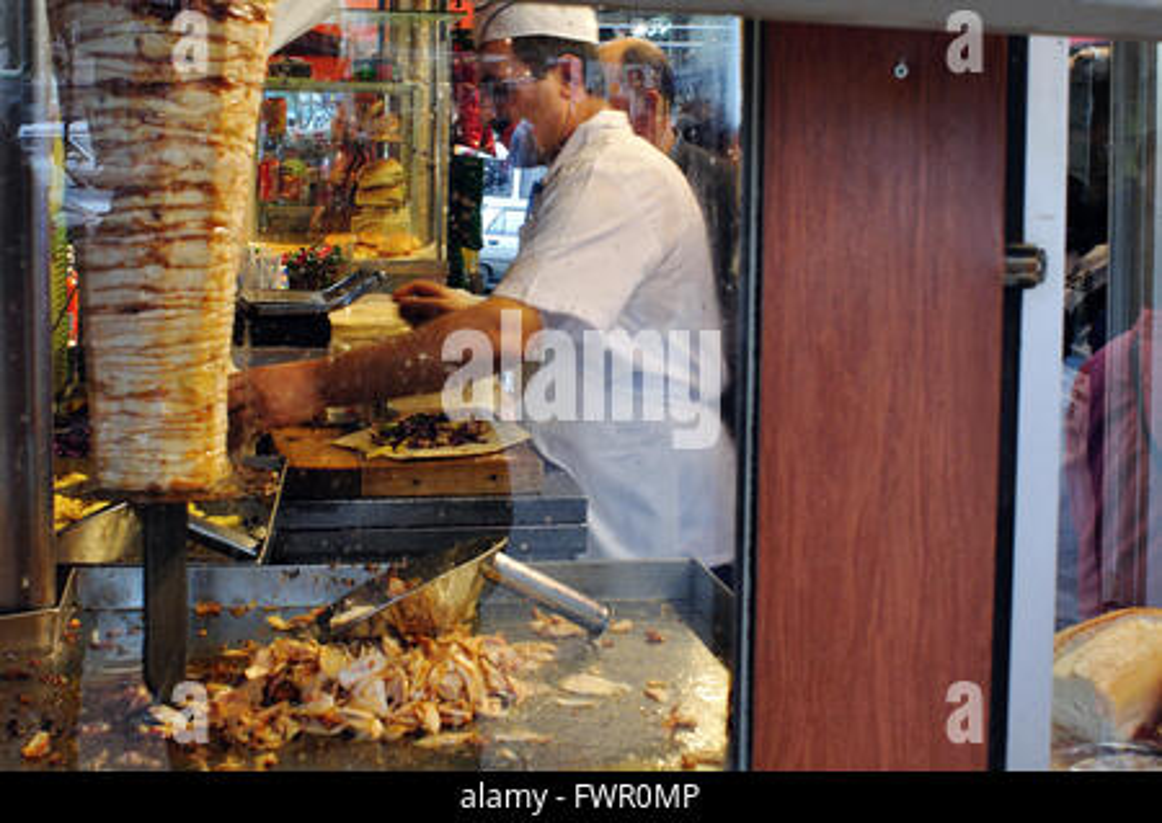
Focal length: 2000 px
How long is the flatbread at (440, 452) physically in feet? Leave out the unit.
0.9
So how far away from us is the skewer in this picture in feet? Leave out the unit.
8.7
